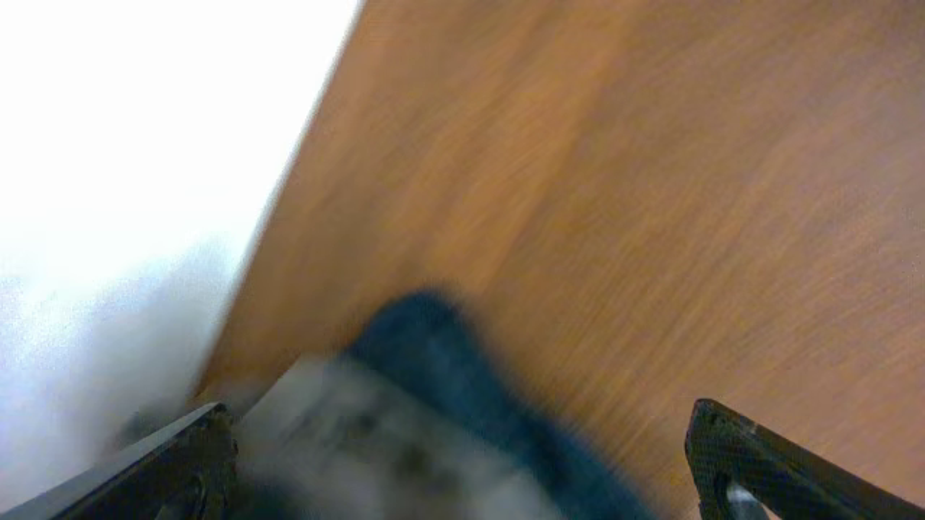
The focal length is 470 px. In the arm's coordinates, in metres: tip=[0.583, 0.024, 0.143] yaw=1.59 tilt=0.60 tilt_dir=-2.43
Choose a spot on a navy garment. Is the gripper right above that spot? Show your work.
Navy garment: at (415, 345)
Going straight down, the gripper lands at: (581, 331)
Offset right in the image ≈ -0.067 m
Offset up in the image ≈ -0.006 m
Image right, in the arm's axes = (cos(yaw), sin(yaw)) = (cos(1.59), sin(1.59)) = (-0.019, 1.000)
Image up, in the arm's axes = (-sin(yaw), cos(yaw)) = (-1.000, -0.019)
Move = offset right × image right + offset up × image up = -0.067 × (-0.019, 1.000) + (-0.006) × (-1.000, -0.019) = (0.007, -0.067) m
New position = tip + move = (0.583, 0.024) + (0.007, -0.067) = (0.590, -0.043) m
Length of the move = √(0.007² + (-0.067)²) = 0.067 m
Lined up (within 0.02 m)? 0.067 ≥ 0.02, so no
